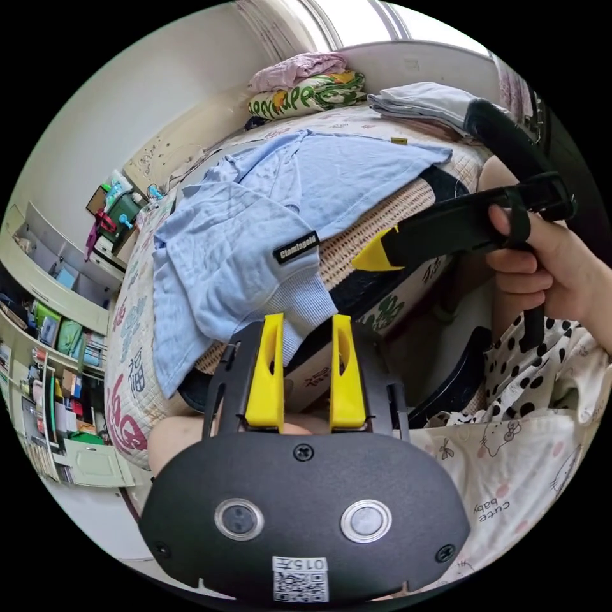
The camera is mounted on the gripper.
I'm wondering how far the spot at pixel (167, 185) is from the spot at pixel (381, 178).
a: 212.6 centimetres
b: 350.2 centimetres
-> a
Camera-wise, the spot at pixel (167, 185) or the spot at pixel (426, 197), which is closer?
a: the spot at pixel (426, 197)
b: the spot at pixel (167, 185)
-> a
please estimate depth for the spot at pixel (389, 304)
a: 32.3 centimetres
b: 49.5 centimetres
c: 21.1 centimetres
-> c
